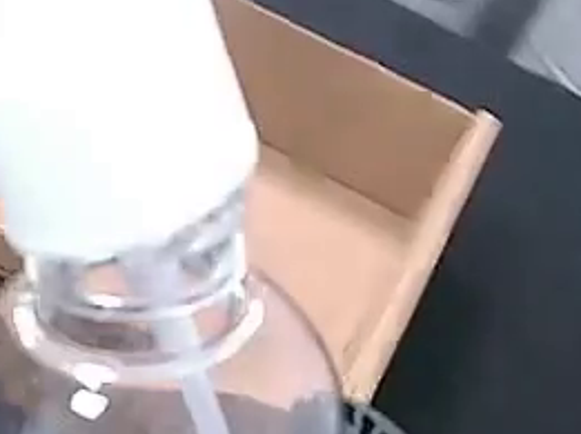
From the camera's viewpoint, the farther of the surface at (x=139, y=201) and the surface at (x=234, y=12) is the surface at (x=234, y=12).
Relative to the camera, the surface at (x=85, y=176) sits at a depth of 8.2 cm.
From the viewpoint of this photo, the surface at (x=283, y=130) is 37.4 cm away.
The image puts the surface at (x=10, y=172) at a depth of 8.3 cm.
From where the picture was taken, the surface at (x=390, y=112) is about 35.5 cm away.
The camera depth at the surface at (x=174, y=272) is 9.1 cm.
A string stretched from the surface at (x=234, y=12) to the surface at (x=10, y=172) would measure 27.8 cm.
